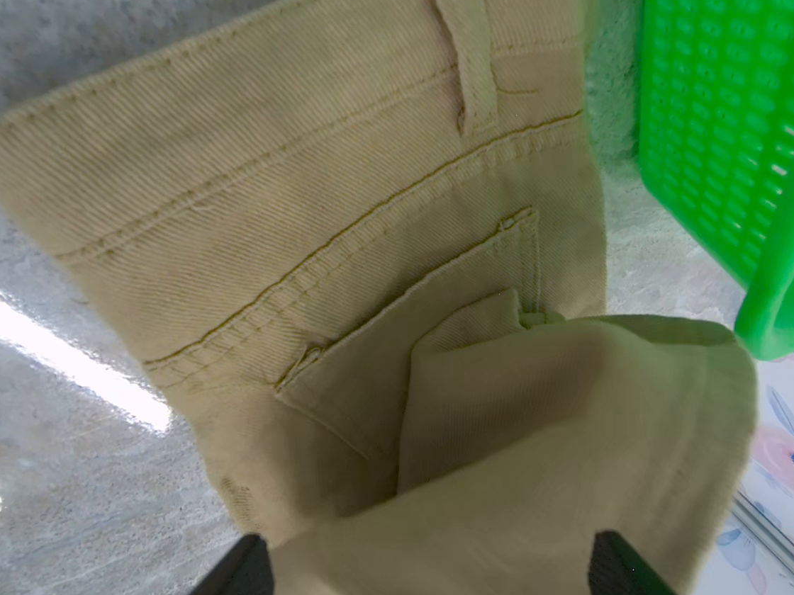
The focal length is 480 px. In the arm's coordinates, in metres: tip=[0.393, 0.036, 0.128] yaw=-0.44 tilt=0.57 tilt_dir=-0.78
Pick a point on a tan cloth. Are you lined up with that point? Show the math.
Tan cloth: at (325, 173)
Going straight down, the gripper lands at: (292, 301)
Offset right in the image: about 0.017 m
Offset up in the image: about 0.037 m
Image right, in the arm's axes = (cos(yaw), sin(yaw)) = (cos(-0.44), sin(-0.44)) = (0.905, -0.426)
Image up, in the arm's axes = (-sin(yaw), cos(yaw)) = (0.426, 0.905)
Move = offset right * image right + offset up * image up = 0.017 * (0.905, -0.426) + 0.037 * (0.426, 0.905) = (0.031, 0.026) m
New position = tip + move = (0.393, 0.036) + (0.031, 0.026) = (0.424, 0.062) m
Distance to move = sqrt(0.031^2 + 0.026^2) = 0.040 m
Lined up (within 0.02 m)? 0.040 >= 0.02, so no
